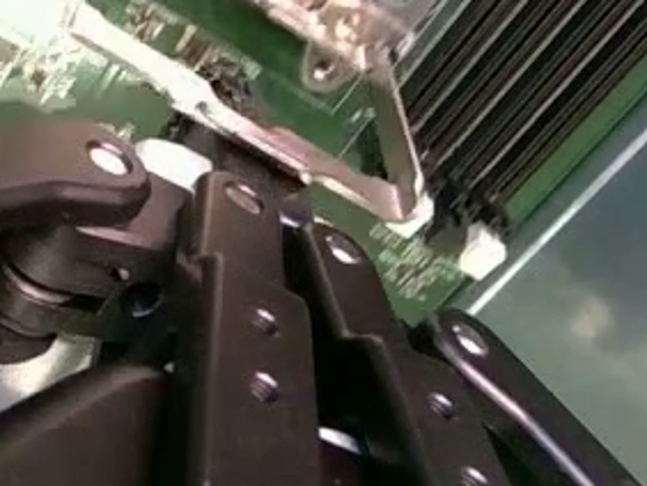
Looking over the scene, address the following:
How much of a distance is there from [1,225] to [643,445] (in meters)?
0.12

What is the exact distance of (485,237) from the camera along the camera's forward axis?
208 mm

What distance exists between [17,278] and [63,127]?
0.02 meters

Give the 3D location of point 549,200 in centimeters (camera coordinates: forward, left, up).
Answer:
(22.1, -5.1, 1.0)

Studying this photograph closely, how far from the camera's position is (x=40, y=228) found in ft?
0.37

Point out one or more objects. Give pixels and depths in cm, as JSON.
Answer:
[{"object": "thin metal lever", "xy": [400, 129], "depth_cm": 19.7}]

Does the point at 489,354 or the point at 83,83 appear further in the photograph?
the point at 83,83

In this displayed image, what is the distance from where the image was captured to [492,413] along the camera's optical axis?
0.12 meters

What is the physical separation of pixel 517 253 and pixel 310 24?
77 mm

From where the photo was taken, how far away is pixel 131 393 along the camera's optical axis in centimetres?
8.7

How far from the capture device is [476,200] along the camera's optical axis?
8.25 inches

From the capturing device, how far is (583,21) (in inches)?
7.76

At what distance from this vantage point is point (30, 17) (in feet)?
0.59

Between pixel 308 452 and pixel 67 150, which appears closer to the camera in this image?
pixel 308 452

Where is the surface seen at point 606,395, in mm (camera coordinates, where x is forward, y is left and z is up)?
(184, -52, -29)

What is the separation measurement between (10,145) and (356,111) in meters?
0.11

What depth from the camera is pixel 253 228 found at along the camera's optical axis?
123 mm

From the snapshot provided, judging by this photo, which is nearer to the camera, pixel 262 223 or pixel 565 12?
pixel 262 223
